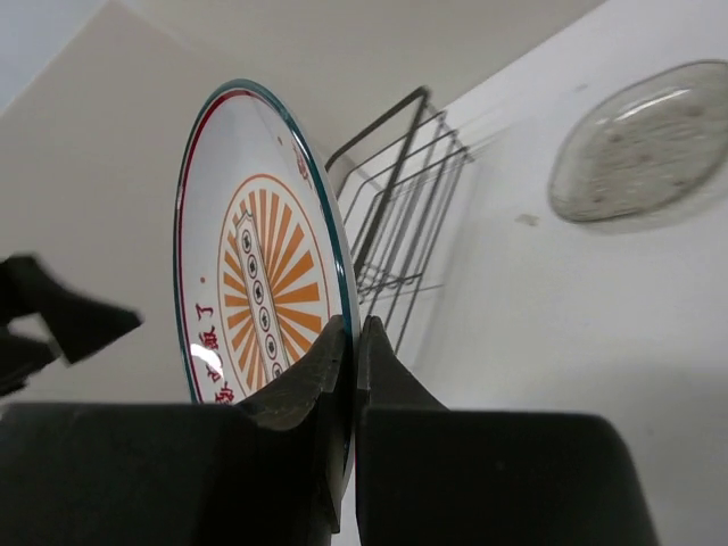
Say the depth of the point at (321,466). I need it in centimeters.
5.7 cm.
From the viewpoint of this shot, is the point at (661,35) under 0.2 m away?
no
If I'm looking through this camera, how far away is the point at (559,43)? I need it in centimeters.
56.2 cm, roughly.
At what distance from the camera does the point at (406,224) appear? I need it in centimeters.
Maybe 63.6 cm.
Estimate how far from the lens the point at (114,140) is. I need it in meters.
Looks like 0.753 m.
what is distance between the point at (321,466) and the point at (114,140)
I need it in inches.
Approximately 33.8 in.
